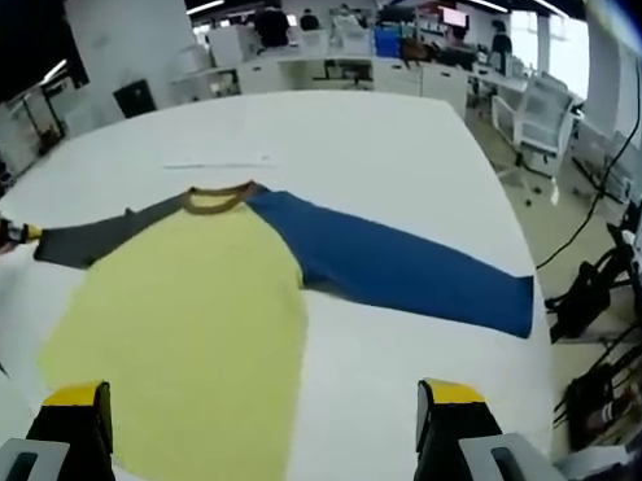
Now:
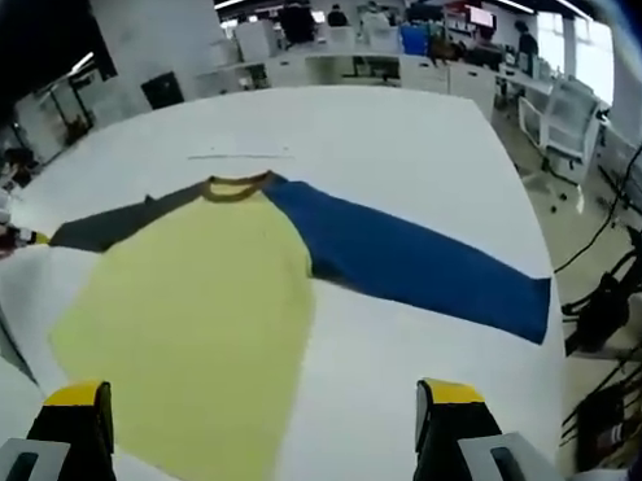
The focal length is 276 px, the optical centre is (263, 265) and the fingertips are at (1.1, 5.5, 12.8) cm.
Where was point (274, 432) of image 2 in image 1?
[277, 443]
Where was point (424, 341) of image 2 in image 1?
[417, 344]
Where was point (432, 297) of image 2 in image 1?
[421, 301]
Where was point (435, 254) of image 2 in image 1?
[421, 260]
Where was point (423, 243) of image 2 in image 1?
[409, 249]
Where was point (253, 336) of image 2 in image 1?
[249, 350]
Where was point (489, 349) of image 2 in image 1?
[479, 347]
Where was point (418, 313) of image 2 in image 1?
[408, 317]
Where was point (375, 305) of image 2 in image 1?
[366, 312]
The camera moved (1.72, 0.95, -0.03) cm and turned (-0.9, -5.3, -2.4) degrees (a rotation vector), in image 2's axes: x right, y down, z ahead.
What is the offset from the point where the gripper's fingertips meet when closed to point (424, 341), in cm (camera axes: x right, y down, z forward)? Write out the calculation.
Same point in image 1: (417, 344)
Lens distortion: too large to triangulate
Depth: about 21.7 cm
Right of the camera: about 15.0 cm
Down from the camera: about 7.1 cm
From the fingertips = (right, down, depth) - fingertips = (15.0, 7.1, 21.7) - (1.1, 5.5, 12.8) = (13.9, 1.6, 8.9) cm
Between the fingers? no
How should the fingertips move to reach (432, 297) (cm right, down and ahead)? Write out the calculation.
Same point in image 1: (421, 301)
Lens distortion: too large to triangulate
Depth: about 24.1 cm
Right of the camera: about 17.2 cm
Down from the camera: about 3.3 cm
From the fingertips = (right, down, depth) - fingertips = (17.2, 3.3, 24.1) - (1.1, 5.5, 12.8) = (16.1, -2.2, 11.3) cm
Between the fingers? no
